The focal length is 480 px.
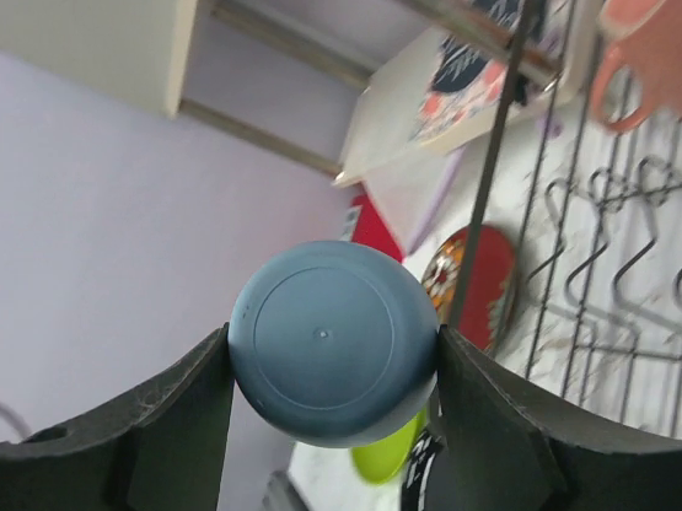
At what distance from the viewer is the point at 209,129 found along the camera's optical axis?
787 mm

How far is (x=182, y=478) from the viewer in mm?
93

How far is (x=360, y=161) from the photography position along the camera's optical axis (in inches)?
28.93

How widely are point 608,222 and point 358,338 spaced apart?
31.7cm

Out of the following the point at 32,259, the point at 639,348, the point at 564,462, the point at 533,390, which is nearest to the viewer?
the point at 564,462

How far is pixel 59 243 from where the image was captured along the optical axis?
0.710 meters

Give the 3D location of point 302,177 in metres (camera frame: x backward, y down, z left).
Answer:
(-0.849, -0.136, 0.067)

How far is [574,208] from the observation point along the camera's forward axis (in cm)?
40.3

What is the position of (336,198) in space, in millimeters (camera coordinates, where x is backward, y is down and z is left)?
(-873, -103, 9)

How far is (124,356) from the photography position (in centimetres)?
74.4

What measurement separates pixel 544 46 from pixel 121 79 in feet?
1.776

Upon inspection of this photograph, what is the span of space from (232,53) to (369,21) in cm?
22.7

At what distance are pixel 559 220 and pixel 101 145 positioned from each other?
64.9cm

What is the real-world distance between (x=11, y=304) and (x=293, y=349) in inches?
28.68

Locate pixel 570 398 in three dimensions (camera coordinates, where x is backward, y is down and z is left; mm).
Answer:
(-343, 104, -167)

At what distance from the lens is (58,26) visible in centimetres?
59.0

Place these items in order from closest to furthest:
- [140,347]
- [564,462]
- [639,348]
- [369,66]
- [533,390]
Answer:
[564,462]
[533,390]
[639,348]
[140,347]
[369,66]

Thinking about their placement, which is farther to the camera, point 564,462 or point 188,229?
point 188,229

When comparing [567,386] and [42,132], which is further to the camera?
[42,132]

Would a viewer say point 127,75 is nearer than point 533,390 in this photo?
No

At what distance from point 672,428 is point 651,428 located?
1.3 cm

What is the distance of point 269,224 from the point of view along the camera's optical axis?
828 mm

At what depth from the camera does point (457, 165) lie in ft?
1.655
